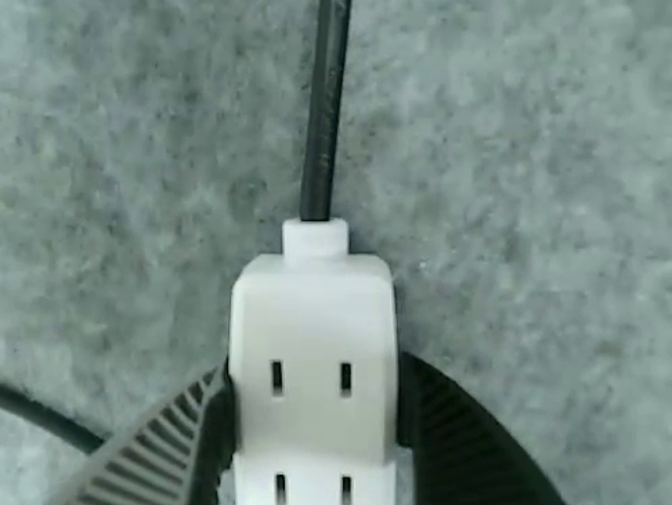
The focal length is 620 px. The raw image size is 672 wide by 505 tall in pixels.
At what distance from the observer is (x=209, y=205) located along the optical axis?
123mm

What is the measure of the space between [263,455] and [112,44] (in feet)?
0.266

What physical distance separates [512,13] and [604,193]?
0.036 m

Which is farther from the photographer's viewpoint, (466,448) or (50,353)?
(50,353)

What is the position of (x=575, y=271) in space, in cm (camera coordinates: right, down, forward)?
(4.5, 0.4, 11.9)

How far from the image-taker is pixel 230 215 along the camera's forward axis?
0.404 feet

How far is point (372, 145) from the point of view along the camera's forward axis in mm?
116

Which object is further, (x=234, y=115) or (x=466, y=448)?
(x=234, y=115)

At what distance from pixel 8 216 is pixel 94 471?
62 mm

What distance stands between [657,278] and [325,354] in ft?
0.209

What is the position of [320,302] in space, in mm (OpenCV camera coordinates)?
(-3, 9, 108)

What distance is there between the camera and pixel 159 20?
0.113m

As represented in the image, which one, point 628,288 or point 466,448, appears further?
point 628,288

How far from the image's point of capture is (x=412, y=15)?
108 millimetres

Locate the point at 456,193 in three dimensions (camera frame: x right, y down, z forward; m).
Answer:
(0.023, -0.011, 0.117)

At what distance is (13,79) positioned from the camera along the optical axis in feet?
0.393

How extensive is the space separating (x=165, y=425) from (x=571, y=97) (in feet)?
0.293

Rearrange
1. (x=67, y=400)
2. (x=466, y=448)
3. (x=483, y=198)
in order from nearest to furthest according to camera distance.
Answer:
(x=466, y=448), (x=483, y=198), (x=67, y=400)

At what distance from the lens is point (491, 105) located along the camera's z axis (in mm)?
112

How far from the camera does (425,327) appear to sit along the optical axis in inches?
4.92

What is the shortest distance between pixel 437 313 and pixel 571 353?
2.7cm

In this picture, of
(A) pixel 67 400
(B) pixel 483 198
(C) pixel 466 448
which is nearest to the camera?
(C) pixel 466 448

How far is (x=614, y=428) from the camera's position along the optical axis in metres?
0.128
